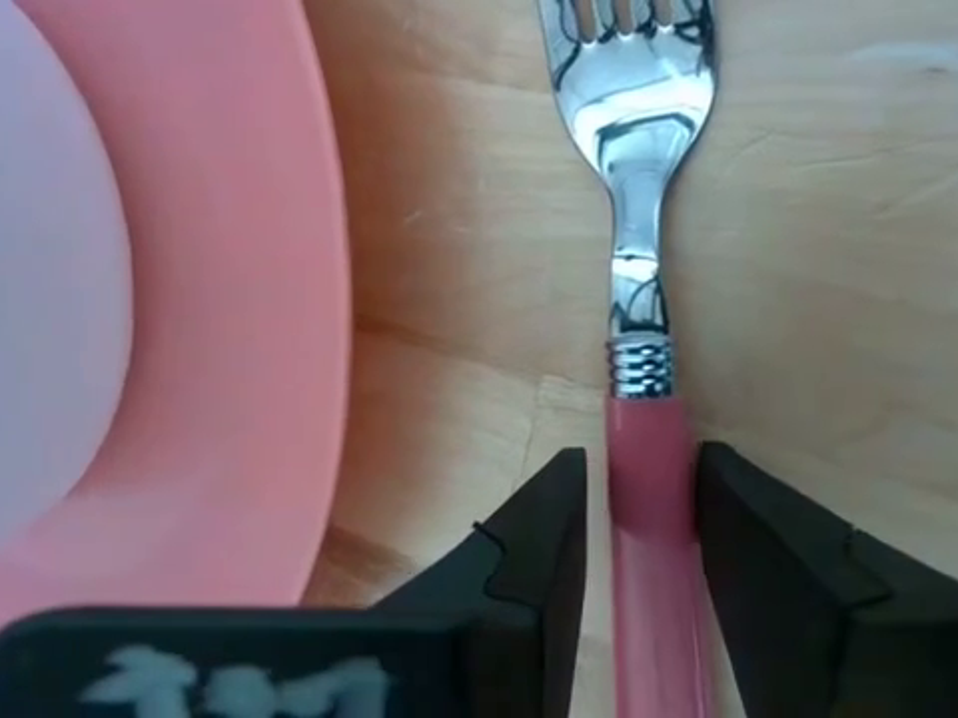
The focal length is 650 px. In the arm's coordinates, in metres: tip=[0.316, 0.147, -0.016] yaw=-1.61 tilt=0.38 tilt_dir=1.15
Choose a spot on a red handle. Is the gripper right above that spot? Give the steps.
Red handle: pixel (661, 591)
Where the gripper would land: (640, 470)
Gap right in the picture ≈ 0.008 m
Gap up in the picture ≈ -0.013 m
Picture right, in the arm's axes = (cos(yaw), sin(yaw)) = (cos(-1.61), sin(-1.61)) = (-0.039, -0.999)
Picture up, in the arm's axes = (-sin(yaw), cos(yaw)) = (0.999, -0.039)
Move = gap right × picture right + gap up × picture up = 0.008 × (-0.039, -0.999) + (-0.013) × (0.999, -0.039) = (-0.013, -0.007) m
Goal = tip + move = (0.316, 0.147) + (-0.013, -0.007) = (0.303, 0.140) m
Distance to move = √((-0.013)² + (-0.007)²) = 0.015 m
Lined up (within 0.02 m)? 0.015 < 0.02, so yes
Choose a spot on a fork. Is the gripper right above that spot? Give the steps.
Fork: pixel (635, 72)
Where the gripper would land: (640, 470)
Gap right in the picture ≈ 0.000 m
Gap up in the picture ≈ 0.061 m
Picture right, in the arm's axes = (cos(yaw), sin(yaw)) = (cos(-1.61), sin(-1.61)) = (-0.039, -0.999)
Picture up, in the arm's axes = (-sin(yaw), cos(yaw)) = (0.999, -0.039)
Move = gap right × picture right + gap up × picture up = 0.000 × (-0.039, -0.999) + 0.061 × (0.999, -0.039) = (0.061, -0.002) m
Goal = tip + move = (0.316, 0.147) + (0.061, -0.002) = (0.377, 0.145) m
Distance to move = √(0.061² + (-0.002)²) = 0.061 m
Lined up (within 0.02 m)? 0.061 ≥ 0.02, so no
